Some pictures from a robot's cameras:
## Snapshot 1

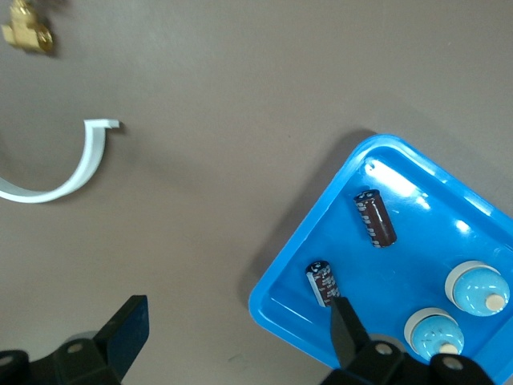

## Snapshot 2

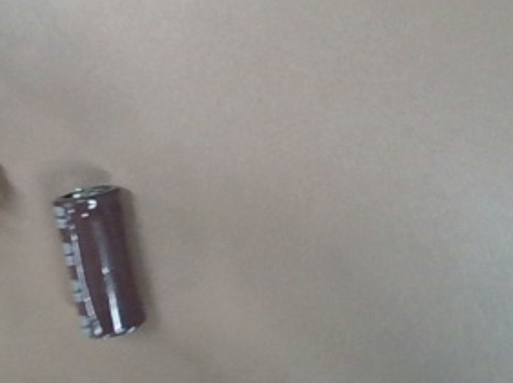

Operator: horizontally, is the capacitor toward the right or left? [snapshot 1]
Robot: right
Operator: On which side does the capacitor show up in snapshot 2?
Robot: left
